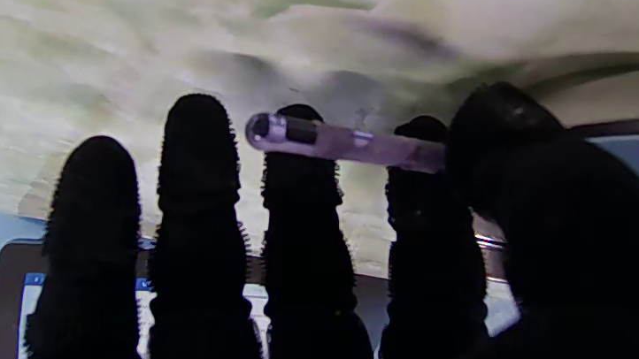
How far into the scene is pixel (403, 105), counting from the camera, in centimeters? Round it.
15 centimeters

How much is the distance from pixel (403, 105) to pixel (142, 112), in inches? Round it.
4 inches

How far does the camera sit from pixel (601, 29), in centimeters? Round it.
10 centimeters

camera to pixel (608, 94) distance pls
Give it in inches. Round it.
4 inches

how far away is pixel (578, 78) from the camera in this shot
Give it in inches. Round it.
5 inches

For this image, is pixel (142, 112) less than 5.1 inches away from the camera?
no

